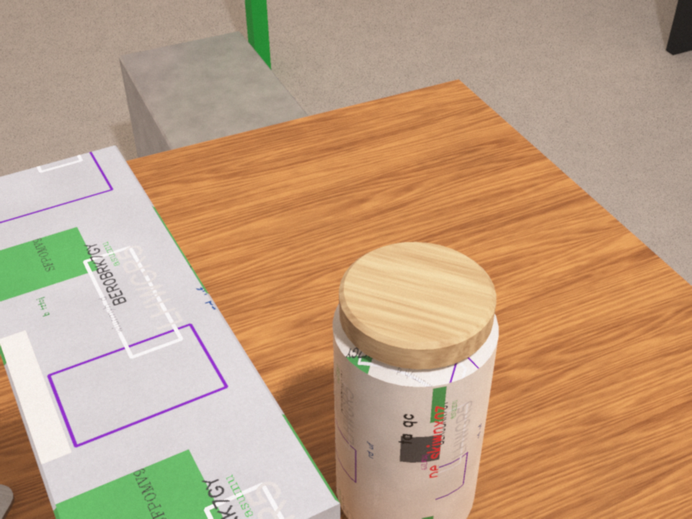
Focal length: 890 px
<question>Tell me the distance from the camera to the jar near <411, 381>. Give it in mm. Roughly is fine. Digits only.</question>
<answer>347</answer>
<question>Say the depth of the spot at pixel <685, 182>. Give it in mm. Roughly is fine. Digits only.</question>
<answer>2212</answer>
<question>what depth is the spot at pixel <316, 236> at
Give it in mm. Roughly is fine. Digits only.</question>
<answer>608</answer>
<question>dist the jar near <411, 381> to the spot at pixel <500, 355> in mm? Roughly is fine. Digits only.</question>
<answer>187</answer>
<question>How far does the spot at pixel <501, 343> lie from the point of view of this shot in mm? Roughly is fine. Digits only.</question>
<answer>530</answer>
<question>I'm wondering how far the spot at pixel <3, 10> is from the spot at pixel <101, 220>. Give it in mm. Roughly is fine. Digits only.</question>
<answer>3035</answer>
